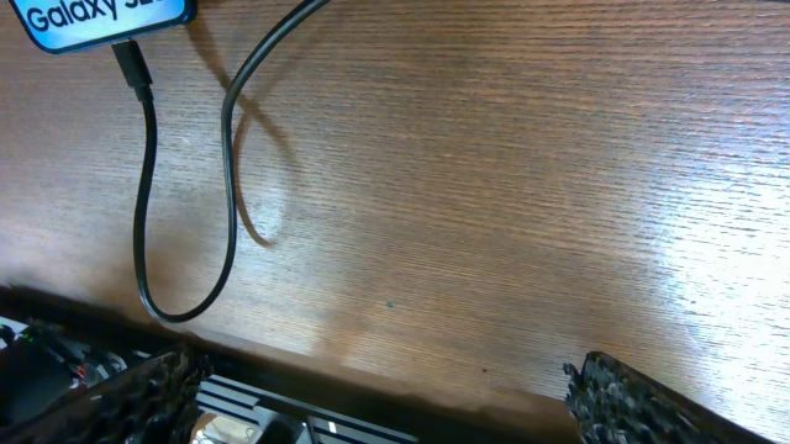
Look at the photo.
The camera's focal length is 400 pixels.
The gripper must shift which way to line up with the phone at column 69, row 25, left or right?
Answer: Left.
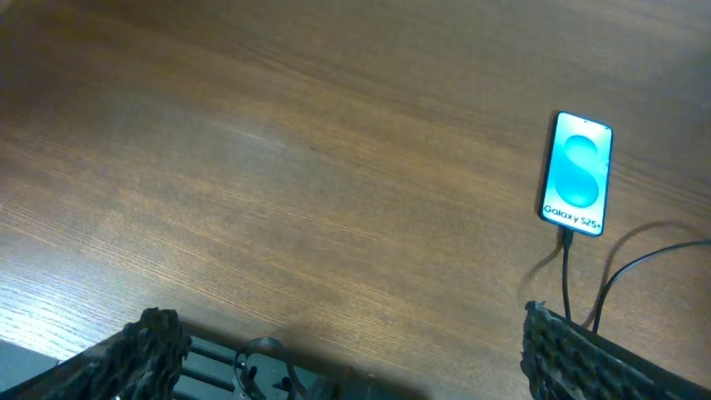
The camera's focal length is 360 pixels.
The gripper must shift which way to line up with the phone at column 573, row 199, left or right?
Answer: Right.
